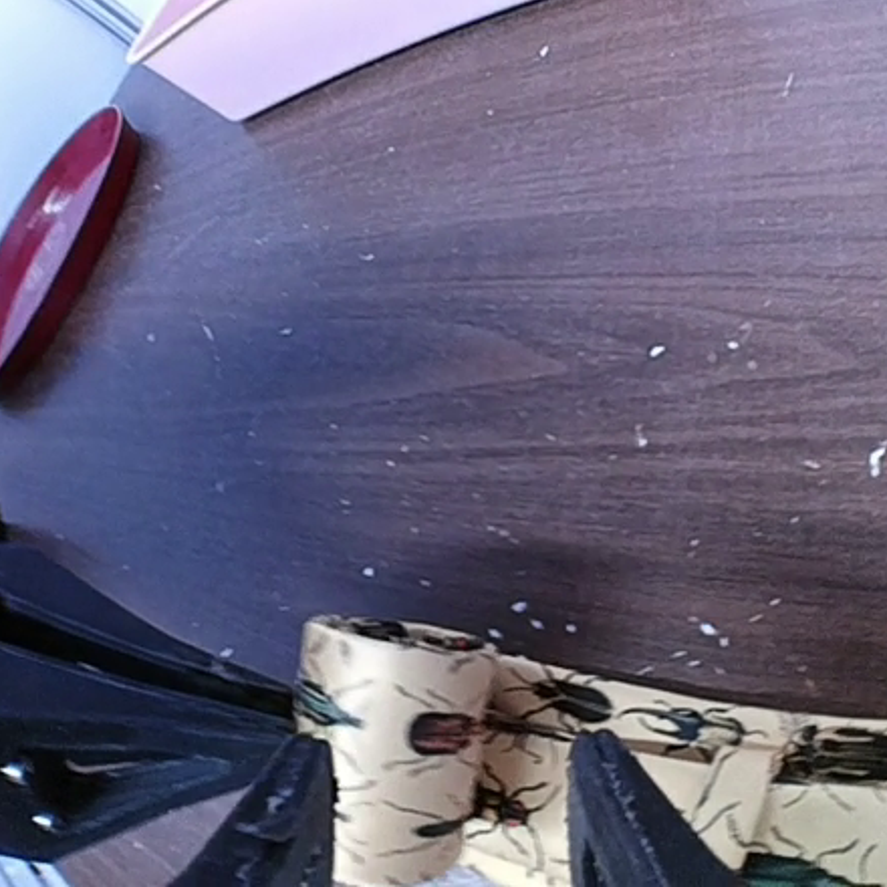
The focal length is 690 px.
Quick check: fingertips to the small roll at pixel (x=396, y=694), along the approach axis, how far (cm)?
2.7 cm.
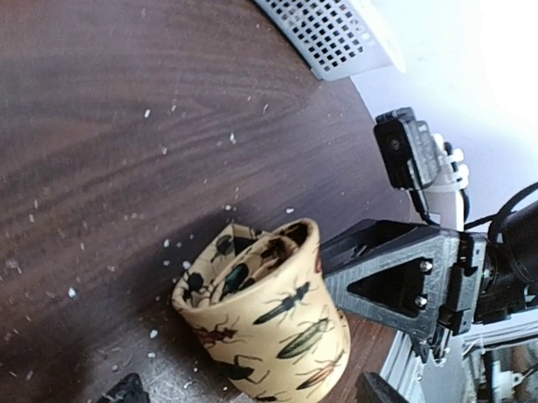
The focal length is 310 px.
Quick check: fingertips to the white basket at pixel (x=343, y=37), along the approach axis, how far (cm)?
30.8 cm.
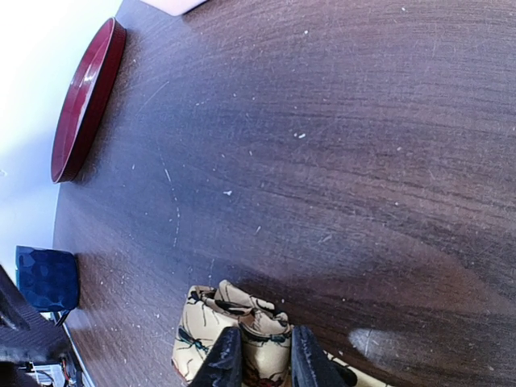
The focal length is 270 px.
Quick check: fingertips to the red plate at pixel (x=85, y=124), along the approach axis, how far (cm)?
23.9 cm.
